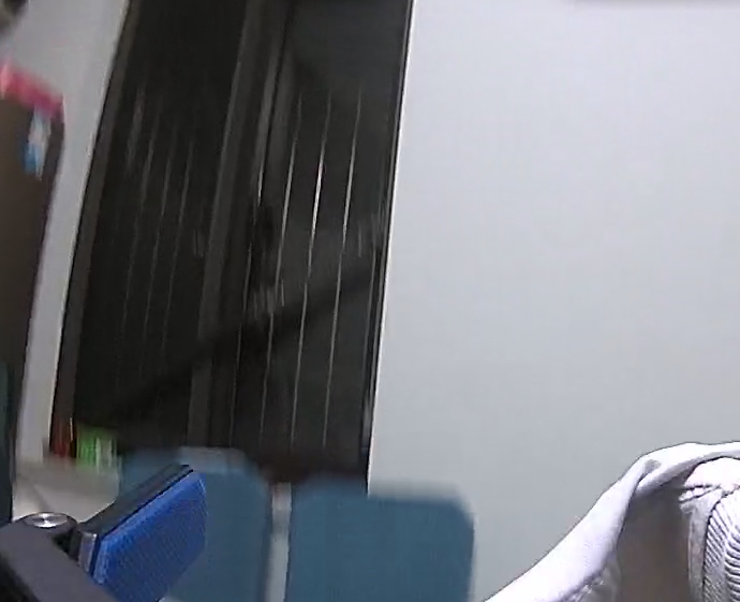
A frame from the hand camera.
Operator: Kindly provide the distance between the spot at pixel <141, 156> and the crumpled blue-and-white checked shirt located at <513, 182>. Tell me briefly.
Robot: I don't see a crumpled blue-and-white checked shirt.
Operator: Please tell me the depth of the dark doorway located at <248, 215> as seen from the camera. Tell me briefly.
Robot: Its depth is about 1.89 metres.
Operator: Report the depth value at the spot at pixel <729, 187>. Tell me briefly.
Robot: Estimated at 1.38 metres.
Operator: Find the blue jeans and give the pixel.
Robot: I don't see any blue jeans in this image.
